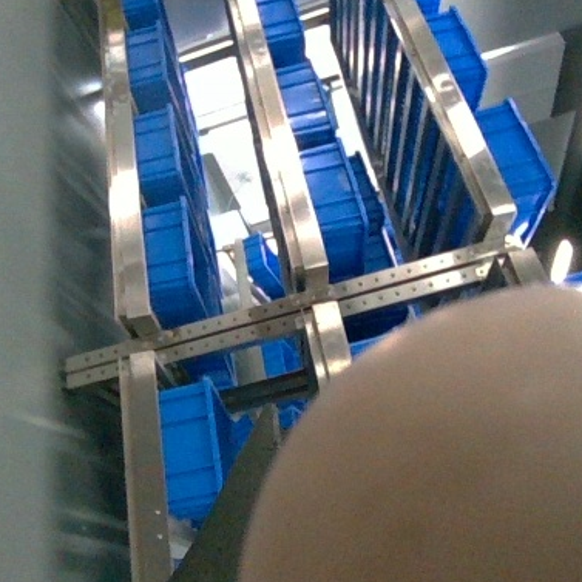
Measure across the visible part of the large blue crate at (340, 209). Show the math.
Physical size ≈ 13.7 cm
Opposite edges: (316, 216), (363, 204)
Size in the image = √((363 - 316)² + (216 - 204)²) = 49 px
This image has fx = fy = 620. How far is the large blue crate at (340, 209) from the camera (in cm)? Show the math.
Distance = focal length × physical size / size in the image = 620 × 13.7 / 49 = 173.3 cm
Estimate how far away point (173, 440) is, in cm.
162.5
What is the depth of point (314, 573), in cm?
6.6
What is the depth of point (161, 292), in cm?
184.7
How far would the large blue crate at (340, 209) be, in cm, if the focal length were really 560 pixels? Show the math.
Distance = focal length × physical size / size in the image = 560 × 13.7 / 49 = 156.6 cm
